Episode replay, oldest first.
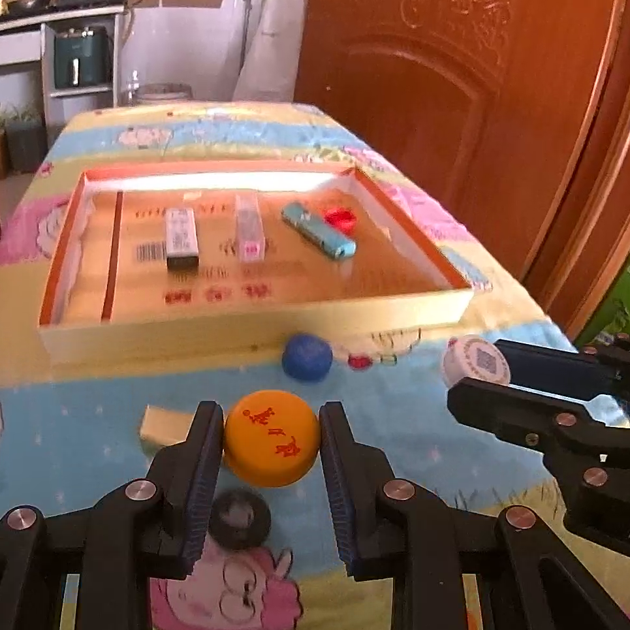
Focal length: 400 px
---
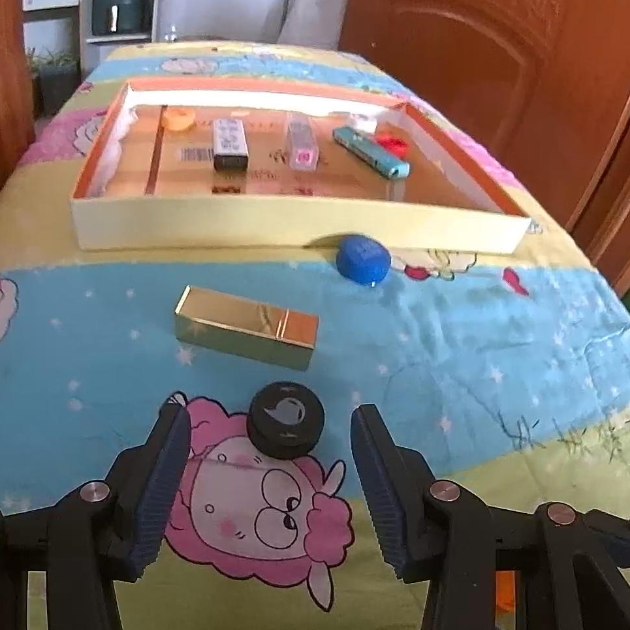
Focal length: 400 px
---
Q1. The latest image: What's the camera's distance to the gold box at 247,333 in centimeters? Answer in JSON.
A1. {"value_cm": 16.6}

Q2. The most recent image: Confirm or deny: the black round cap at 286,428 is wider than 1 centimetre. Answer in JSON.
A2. {"value": true}

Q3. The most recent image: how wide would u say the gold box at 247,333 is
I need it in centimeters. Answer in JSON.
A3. {"value_cm": 2.4}

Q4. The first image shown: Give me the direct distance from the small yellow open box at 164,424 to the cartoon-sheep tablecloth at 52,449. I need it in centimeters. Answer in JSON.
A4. {"value_cm": 6.6}

